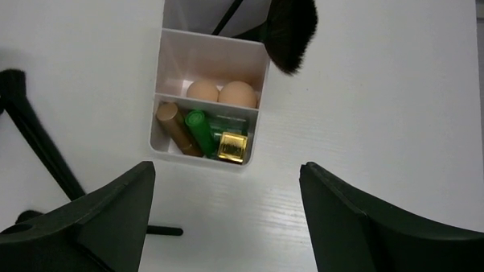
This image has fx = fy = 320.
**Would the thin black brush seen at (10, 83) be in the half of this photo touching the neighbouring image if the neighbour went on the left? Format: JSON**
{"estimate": "yes"}

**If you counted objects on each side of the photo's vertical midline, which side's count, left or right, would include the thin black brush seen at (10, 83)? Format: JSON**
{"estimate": "left"}

